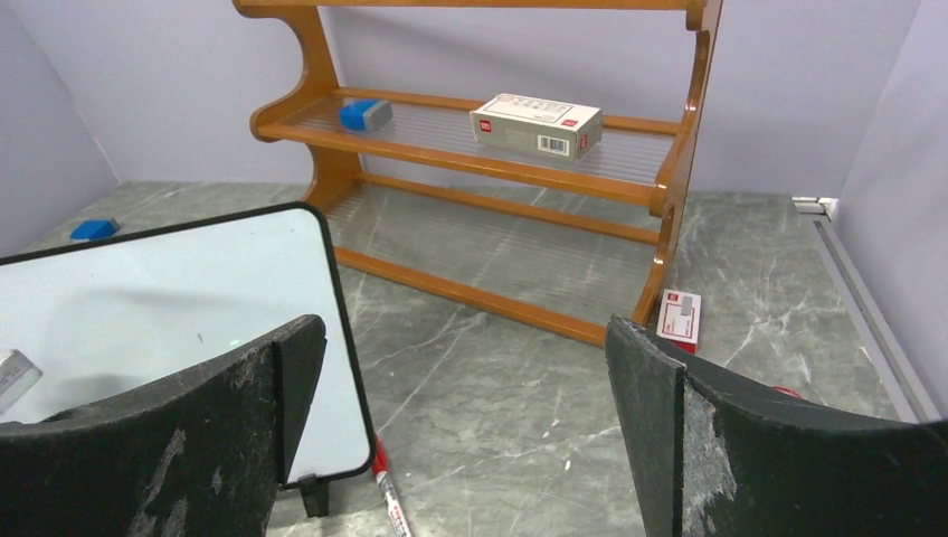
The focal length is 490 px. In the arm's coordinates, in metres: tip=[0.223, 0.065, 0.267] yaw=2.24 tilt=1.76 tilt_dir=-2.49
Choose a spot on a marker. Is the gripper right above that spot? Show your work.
Marker: pixel (380, 464)
Spot straight below the gripper: below the image
Error right in the image ~ -0.101 m
Error up in the image ~ 0.101 m
Image right, in the arm's axes = (cos(yaw), sin(yaw)) = (cos(2.24), sin(2.24)) = (-0.620, 0.784)
Image up, in the arm's axes = (-sin(yaw), cos(yaw)) = (-0.784, -0.620)
Move = error right * image right + error up * image up = -0.101 * (-0.620, 0.784) + 0.101 * (-0.784, -0.620) = (-0.017, -0.142) m
Goal = tip + move = (0.223, 0.065) + (-0.017, -0.142) = (0.206, -0.077) m
Length of the move = sqrt((-0.017)**2 + (-0.142)**2) = 0.143 m
Lined up (within 0.02 m)? 0.143 >= 0.02, so no
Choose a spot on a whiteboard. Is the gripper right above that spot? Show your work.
Whiteboard: pixel (126, 307)
Spot straight below the gripper: below the image
Error right in the image ~ -0.264 m
Error up in the image ~ 0.147 m
Image right, in the arm's axes = (cos(yaw), sin(yaw)) = (cos(2.24), sin(2.24)) = (-0.620, 0.784)
Image up, in the arm's axes = (-sin(yaw), cos(yaw)) = (-0.784, -0.620)
Move = error right * image right + error up * image up = -0.264 * (-0.620, 0.784) + 0.147 * (-0.784, -0.620) = (0.048, -0.298) m
Goal = tip + move = (0.223, 0.065) + (0.048, -0.298) = (0.271, -0.233) m
Length of the move = sqrt(0.048**2 + (-0.298)**2) = 0.302 m
Lined up (within 0.02 m)? 0.302 >= 0.02, so no
